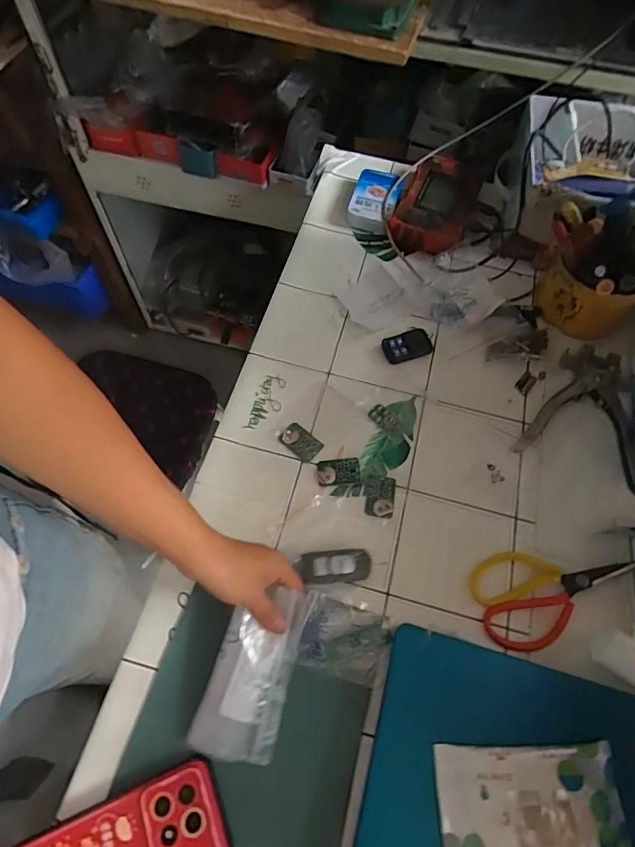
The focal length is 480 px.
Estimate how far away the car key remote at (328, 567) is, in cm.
46.8
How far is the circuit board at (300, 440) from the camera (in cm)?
53.6
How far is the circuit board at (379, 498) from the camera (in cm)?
51.3
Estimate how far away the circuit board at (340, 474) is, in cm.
51.8
